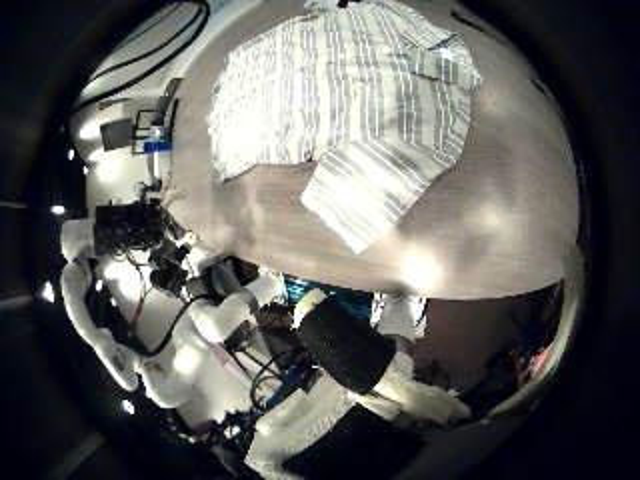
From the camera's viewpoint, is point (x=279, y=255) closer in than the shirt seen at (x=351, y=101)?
No
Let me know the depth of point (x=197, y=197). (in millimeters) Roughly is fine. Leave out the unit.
570
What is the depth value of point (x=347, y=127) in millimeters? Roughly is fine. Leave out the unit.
215
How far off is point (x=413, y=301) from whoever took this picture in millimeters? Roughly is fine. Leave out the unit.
334
